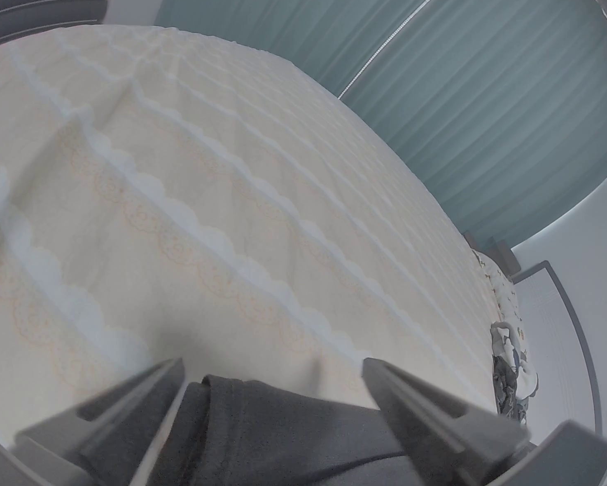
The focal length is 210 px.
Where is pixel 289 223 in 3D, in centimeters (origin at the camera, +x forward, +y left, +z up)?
(17.7, 1.1, 1.6)

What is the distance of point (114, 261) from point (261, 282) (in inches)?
3.32

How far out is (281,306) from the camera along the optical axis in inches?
5.11

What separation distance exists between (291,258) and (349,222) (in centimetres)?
11.2

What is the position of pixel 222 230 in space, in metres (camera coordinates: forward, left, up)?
(0.131, 0.052, 0.009)

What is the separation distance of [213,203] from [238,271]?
5.2cm

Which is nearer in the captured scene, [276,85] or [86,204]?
[86,204]

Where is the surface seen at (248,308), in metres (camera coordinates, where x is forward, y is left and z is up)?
(0.115, 0.031, -0.037)

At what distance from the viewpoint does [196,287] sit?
10.2 centimetres

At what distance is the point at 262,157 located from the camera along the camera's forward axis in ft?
0.682

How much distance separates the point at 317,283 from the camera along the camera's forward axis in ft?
0.527

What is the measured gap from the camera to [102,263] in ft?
0.247

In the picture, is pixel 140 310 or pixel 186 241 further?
pixel 186 241

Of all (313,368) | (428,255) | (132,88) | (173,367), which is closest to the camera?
(173,367)

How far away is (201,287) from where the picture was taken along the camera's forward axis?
10.4 cm

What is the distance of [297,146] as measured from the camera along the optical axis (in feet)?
0.899

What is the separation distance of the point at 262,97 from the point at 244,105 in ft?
0.261

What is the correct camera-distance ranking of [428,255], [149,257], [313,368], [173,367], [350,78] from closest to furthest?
[173,367] → [149,257] → [313,368] → [428,255] → [350,78]

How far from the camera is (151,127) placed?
137mm

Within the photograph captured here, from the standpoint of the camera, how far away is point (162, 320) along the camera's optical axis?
82 millimetres

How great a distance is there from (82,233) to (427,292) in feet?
1.262

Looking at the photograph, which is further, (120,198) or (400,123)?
(400,123)

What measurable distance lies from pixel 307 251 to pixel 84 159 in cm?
17.5
